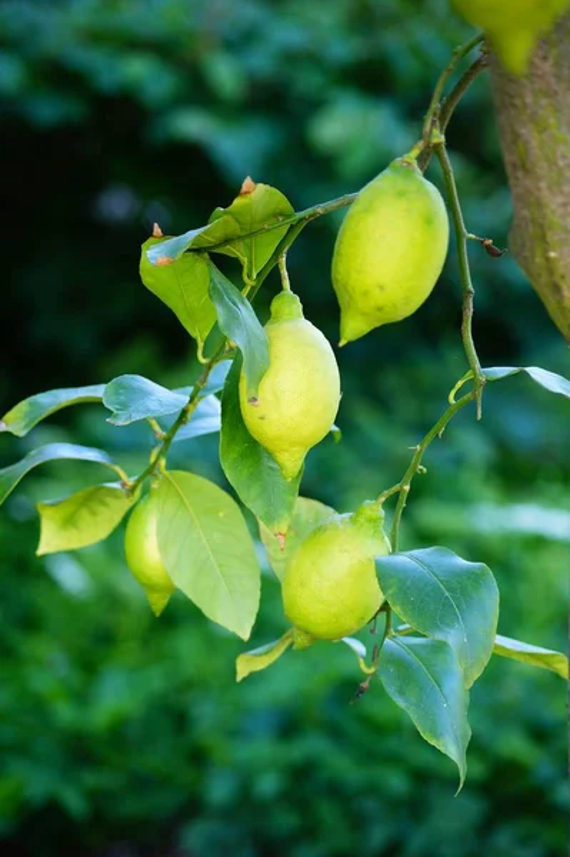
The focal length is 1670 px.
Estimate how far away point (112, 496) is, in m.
0.960
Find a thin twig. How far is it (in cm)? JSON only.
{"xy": [462, 272], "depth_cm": 84.9}
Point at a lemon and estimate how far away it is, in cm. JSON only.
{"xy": [293, 387], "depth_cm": 79.3}
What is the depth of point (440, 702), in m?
0.809
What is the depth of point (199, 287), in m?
0.865
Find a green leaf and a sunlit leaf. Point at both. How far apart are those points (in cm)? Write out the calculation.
Green leaf: pixel (253, 464), depth: about 84.3 cm
Sunlit leaf: pixel (209, 550), depth: about 88.8 cm
Difference across the image: about 5.3 cm
Depth difference = 88.8 - 84.3 = 4.5 cm
Straight-line distance = sqrt(difference across the image^2 + depth difference^2) = sqrt(5.3^2 + 4.5^2) = 7.0 cm
